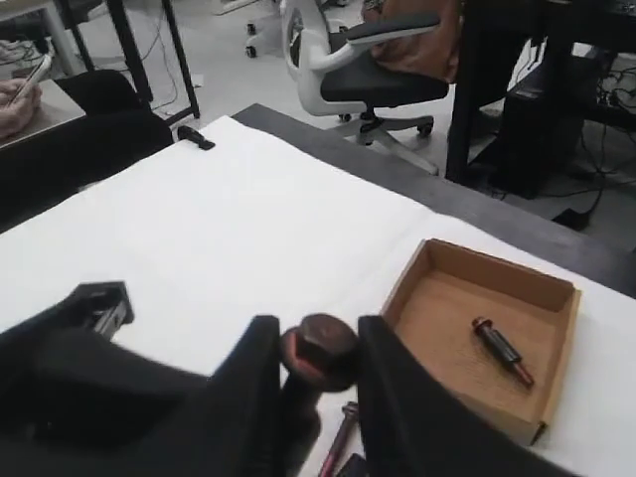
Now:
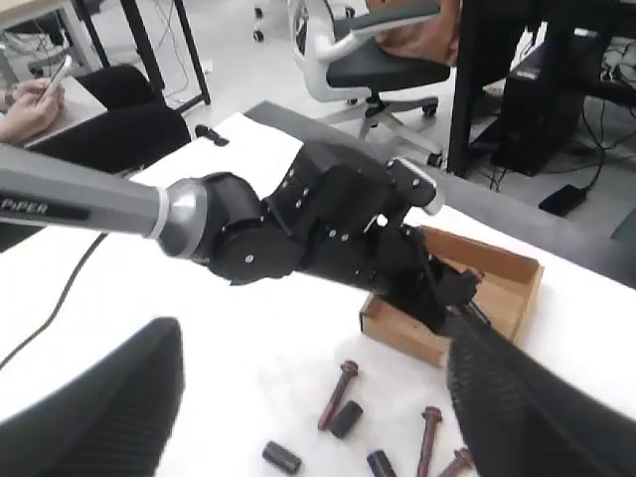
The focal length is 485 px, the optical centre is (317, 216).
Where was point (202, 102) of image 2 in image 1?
[191, 116]
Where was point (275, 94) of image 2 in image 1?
hidden
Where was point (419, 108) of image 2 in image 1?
[414, 128]
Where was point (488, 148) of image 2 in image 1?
[486, 169]
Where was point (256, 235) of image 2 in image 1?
moved
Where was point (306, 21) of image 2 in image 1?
[301, 32]
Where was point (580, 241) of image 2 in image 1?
[614, 263]
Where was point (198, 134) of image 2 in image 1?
[180, 137]
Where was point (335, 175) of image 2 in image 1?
moved
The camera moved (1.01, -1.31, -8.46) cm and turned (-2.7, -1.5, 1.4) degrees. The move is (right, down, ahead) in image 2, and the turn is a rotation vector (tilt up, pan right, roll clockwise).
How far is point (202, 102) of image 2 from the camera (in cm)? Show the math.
Match in image 1: (191, 116)
Lens distortion: small
With the camera's turn undone = (191, 116) rotated by (2.7, 1.5, -1.4) degrees = (201, 96)
Parallax in y = 96 - 102 = -6 px, too small to triangulate
Depth: about 233.9 cm
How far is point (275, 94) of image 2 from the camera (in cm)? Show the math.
Match in image 1: hidden, so can't triangulate
Depth: about 234.5 cm
